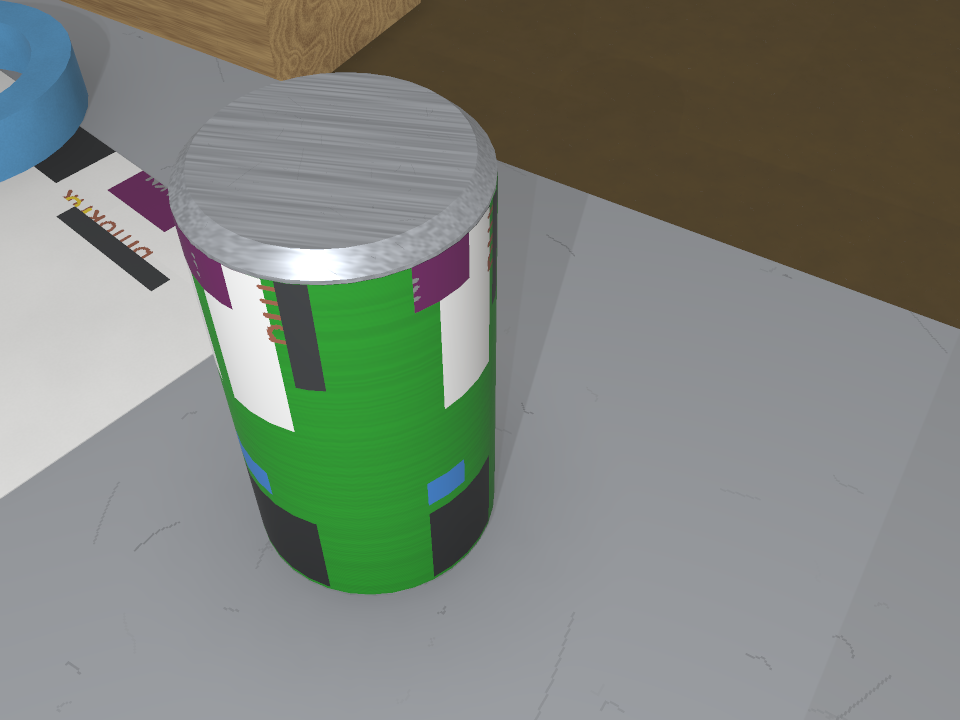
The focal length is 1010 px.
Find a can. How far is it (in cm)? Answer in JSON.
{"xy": [351, 318], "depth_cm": 19.0}
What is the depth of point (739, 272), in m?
0.356
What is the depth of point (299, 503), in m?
0.240
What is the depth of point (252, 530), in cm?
28.5
